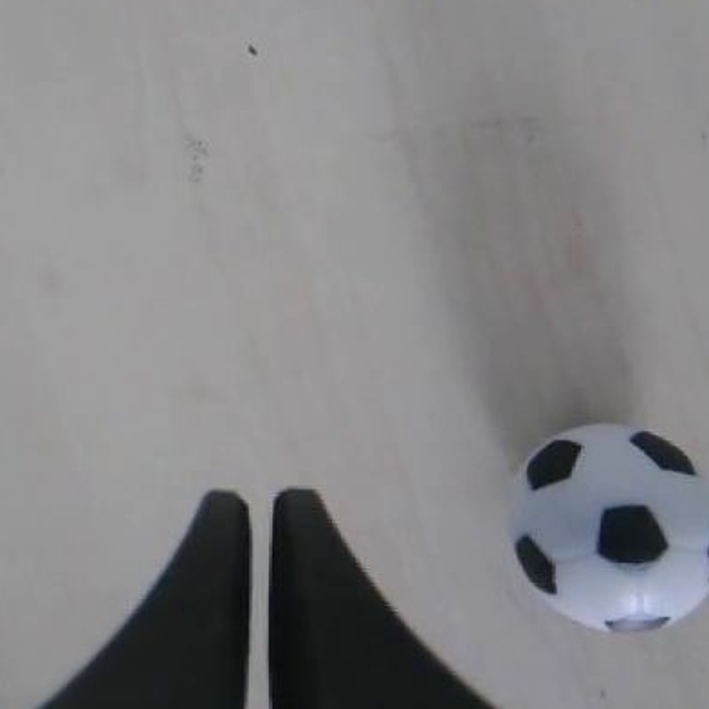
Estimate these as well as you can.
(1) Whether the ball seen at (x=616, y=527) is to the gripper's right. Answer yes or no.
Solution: Yes
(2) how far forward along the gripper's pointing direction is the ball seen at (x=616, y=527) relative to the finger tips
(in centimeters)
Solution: 1.8 cm
